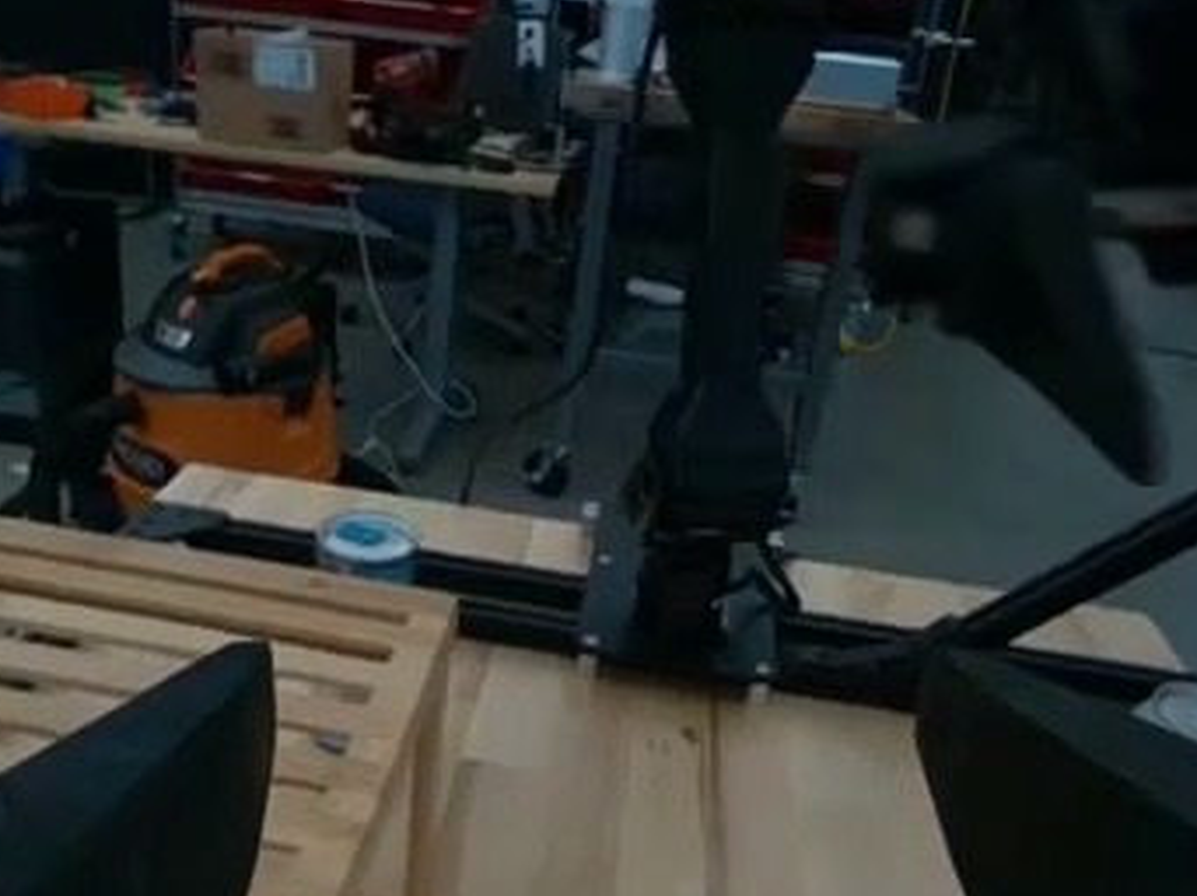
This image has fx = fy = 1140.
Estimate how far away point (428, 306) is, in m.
3.205
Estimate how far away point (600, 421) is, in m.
3.247
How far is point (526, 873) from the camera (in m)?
0.550
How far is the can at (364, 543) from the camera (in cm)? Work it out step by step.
Physical size: about 4.8 cm
Opposite edges: (316, 537), (413, 551)
Apparent size = sqrt((413 - 316)^2 + (551 - 537)^2) = 98 px
Distance from the camera = focal length * physical size / apparent size = 1140 * 4.8 / 98 = 55.8 cm
